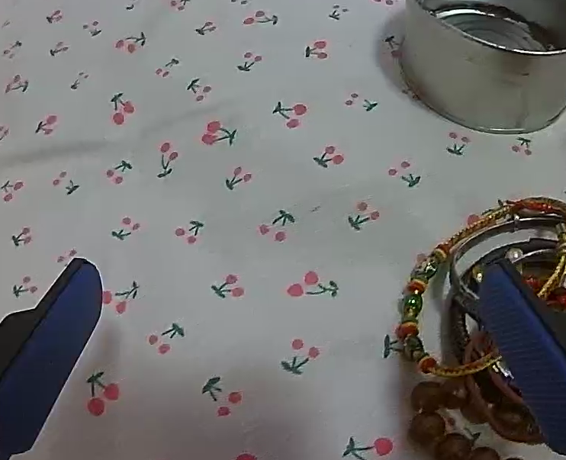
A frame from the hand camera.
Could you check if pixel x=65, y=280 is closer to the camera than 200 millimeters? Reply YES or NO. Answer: YES
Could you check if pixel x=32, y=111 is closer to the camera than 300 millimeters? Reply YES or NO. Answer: YES
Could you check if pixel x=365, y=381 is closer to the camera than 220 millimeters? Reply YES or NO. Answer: YES
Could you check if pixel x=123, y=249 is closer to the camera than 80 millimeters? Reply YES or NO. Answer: NO
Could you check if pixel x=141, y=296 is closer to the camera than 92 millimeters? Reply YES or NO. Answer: NO
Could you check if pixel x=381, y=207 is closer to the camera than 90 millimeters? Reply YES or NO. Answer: NO
